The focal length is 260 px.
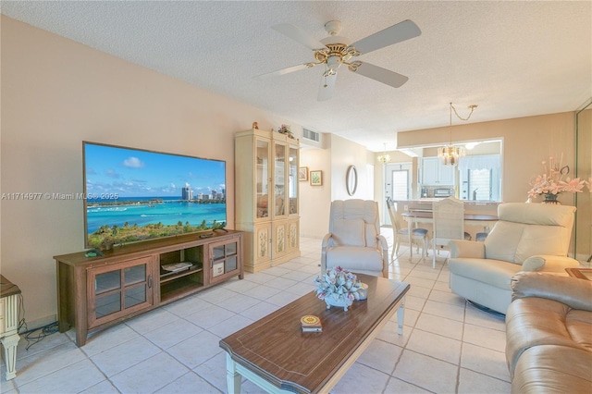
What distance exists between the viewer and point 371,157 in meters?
8.83

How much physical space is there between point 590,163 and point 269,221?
5129 mm

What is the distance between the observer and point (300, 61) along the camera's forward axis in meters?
2.76

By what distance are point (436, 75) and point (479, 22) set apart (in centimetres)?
99

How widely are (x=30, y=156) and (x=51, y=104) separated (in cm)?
49

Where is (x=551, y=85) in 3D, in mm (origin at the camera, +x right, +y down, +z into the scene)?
(3268, -1424, 3350)

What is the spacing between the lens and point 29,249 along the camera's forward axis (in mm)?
2172

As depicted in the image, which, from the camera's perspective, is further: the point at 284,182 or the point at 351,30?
the point at 284,182

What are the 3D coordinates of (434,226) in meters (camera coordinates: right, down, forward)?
(2.18, 0.46, 4.12)

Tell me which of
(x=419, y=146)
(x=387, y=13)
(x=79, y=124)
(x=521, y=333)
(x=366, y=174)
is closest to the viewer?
(x=521, y=333)

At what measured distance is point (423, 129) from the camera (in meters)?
5.81

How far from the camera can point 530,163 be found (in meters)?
4.74

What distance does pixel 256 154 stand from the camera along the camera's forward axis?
384 centimetres

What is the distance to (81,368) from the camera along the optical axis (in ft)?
5.75

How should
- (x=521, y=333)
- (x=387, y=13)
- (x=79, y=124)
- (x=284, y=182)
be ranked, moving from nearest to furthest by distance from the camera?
1. (x=521, y=333)
2. (x=387, y=13)
3. (x=79, y=124)
4. (x=284, y=182)

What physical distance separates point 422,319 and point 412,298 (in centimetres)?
50

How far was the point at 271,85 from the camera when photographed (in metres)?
3.38

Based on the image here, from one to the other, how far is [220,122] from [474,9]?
3053 mm

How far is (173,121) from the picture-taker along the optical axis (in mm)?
3201

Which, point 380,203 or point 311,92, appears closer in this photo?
point 311,92

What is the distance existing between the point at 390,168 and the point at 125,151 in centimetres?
784

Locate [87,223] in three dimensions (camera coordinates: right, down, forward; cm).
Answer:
(-177, 22, 222)

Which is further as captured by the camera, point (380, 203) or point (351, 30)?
point (380, 203)
